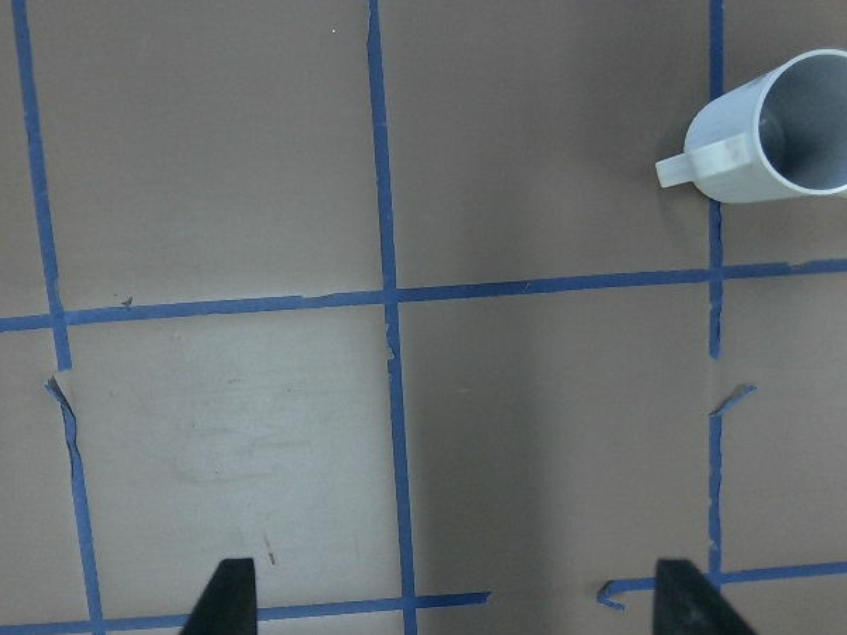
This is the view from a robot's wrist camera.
Question: Operator question: is the mug on the right of the gripper? (yes/no)
Answer: yes

Question: Does pointing the jaws straight at the mug require an upward or a downward shift in the gripper camera image? Reply in plain English.
Answer: Camera frame says up.

Question: Project the fingertip-to-mug vector onto the approach axis: how long is it (inches)? Reply in plain English.
Answer: That'd be 9.2 inches.

